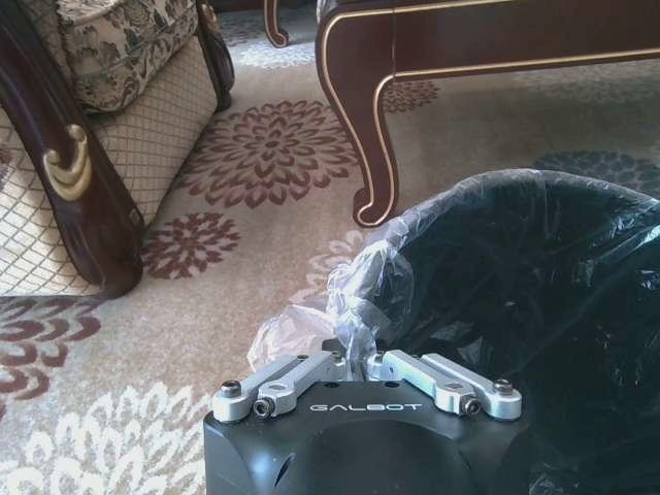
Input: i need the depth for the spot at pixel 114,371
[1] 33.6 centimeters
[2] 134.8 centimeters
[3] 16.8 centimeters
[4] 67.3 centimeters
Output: 4
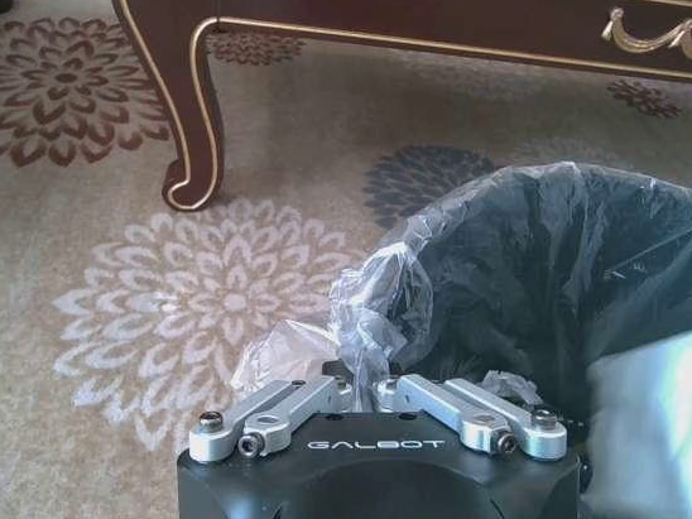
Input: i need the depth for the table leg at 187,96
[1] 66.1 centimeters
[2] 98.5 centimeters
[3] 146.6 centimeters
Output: 1
